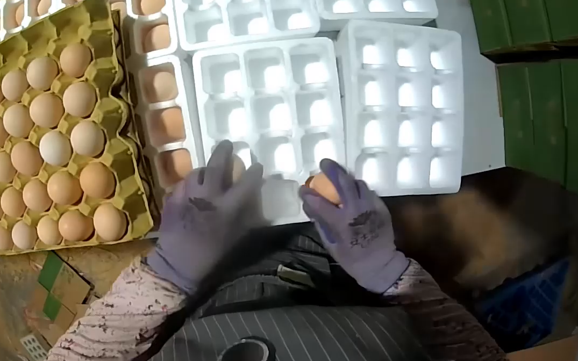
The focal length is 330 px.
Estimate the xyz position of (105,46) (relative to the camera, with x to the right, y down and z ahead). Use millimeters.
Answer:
(-209, -156, 316)

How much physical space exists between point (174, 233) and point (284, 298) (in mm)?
149

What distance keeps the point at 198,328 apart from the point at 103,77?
28.4cm

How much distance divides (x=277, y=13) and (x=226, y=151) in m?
0.235

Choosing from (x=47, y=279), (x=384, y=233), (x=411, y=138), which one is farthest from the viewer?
(x=47, y=279)

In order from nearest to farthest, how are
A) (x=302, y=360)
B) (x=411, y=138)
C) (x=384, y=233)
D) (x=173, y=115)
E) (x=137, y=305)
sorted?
(x=302, y=360) → (x=137, y=305) → (x=384, y=233) → (x=173, y=115) → (x=411, y=138)

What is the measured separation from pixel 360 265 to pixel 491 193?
146.1cm

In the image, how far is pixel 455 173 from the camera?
1.505 ft

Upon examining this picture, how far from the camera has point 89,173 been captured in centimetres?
31.5

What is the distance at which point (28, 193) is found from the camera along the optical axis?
31.3 centimetres

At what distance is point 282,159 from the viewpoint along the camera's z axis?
1.607 ft

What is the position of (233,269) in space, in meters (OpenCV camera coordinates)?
(-0.067, 0.110, 0.393)

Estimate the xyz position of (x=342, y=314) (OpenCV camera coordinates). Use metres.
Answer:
(0.048, 0.116, 0.268)

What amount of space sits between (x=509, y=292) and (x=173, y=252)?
1803 millimetres

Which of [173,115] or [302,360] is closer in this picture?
[302,360]

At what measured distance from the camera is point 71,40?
0.300 meters

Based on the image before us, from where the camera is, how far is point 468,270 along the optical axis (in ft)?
4.709

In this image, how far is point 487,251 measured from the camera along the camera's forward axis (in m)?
1.415

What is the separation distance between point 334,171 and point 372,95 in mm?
175

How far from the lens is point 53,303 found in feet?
4.404

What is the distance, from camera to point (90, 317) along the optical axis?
0.272 metres

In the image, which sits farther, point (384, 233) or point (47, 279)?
point (47, 279)

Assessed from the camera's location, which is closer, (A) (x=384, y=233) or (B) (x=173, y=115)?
(A) (x=384, y=233)
